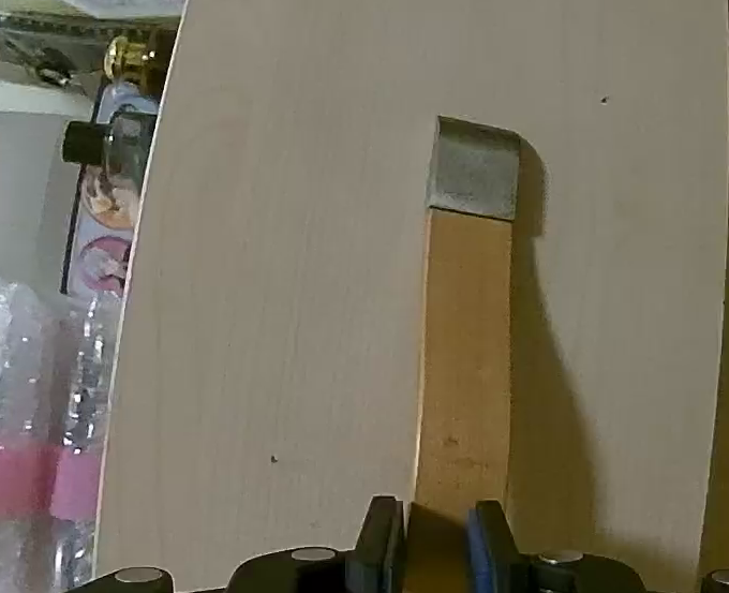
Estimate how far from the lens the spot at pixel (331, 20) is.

Roughly 18.8 centimetres.

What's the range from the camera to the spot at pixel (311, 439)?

Roughly 17.6 centimetres from the viewpoint.

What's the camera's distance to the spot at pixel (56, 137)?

59.4 centimetres or so.

